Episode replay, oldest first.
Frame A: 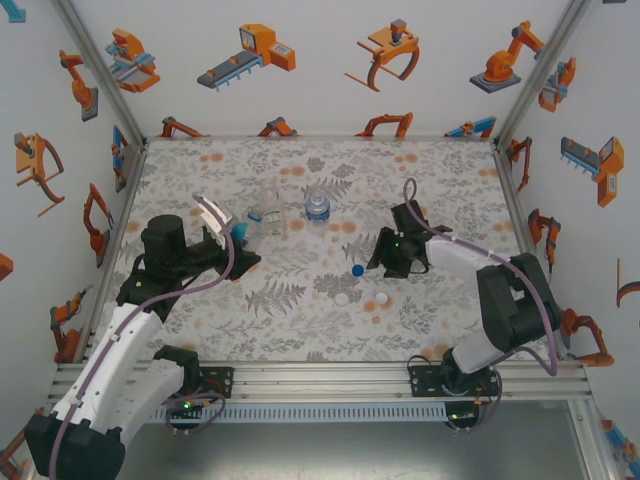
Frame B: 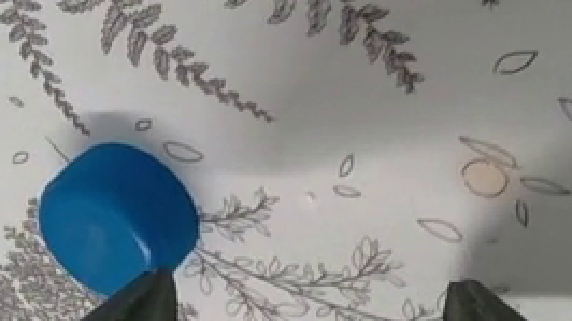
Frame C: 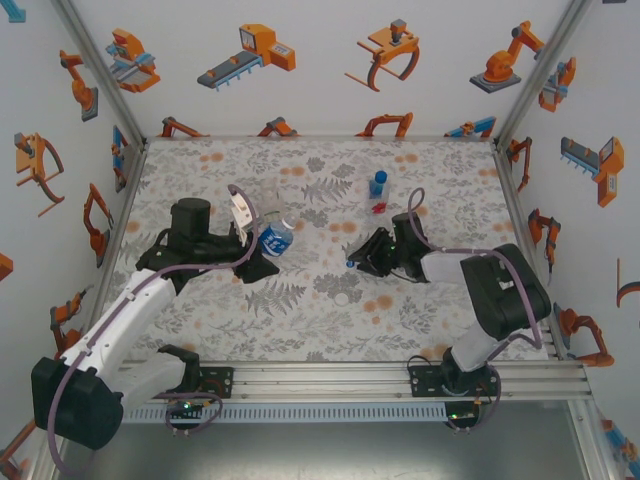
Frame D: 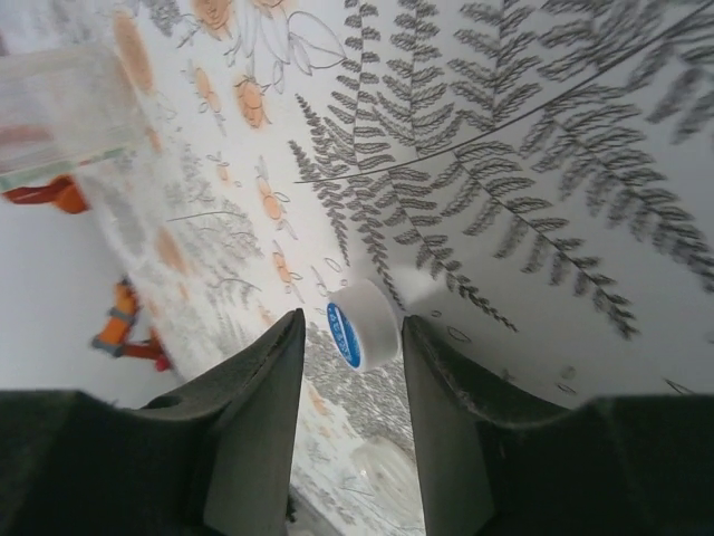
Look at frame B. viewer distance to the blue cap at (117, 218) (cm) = 16
